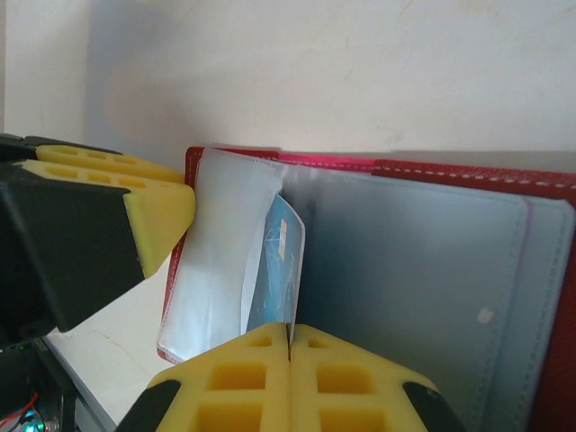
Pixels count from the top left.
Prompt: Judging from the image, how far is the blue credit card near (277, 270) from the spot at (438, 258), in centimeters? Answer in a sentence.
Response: The estimated distance from the spot at (438, 258) to the blue credit card near (277, 270) is 5.0 cm.

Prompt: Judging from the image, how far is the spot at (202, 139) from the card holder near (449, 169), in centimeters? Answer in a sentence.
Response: The estimated distance from the card holder near (449, 169) to the spot at (202, 139) is 11.4 cm.

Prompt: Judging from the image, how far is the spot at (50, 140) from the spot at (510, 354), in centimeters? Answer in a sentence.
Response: The estimated distance from the spot at (510, 354) to the spot at (50, 140) is 18.7 cm.

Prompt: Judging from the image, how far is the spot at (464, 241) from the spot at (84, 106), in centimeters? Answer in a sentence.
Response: The estimated distance from the spot at (84, 106) to the spot at (464, 241) is 29.3 cm.

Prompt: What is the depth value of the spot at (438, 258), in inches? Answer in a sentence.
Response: The camera sees the spot at (438, 258) at a depth of 3.6 in.

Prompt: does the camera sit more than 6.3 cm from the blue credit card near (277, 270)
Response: yes

